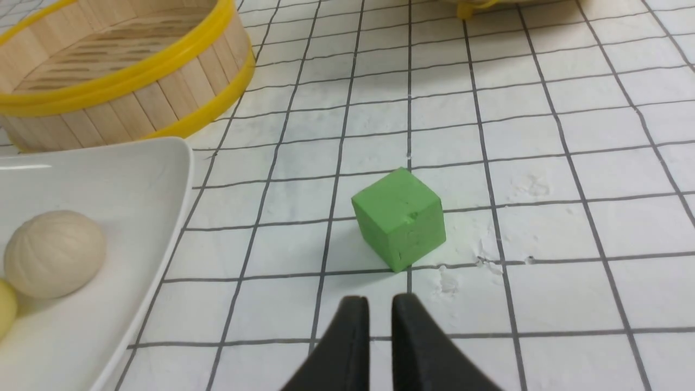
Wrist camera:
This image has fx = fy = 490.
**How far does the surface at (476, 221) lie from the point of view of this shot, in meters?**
About 0.272 meters.

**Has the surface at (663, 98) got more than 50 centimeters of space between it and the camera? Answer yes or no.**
no

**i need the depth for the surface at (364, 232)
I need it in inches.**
That's 10.6 inches.

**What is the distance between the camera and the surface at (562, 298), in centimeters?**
23.0 centimeters.

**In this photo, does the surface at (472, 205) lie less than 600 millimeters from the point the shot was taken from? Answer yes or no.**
yes

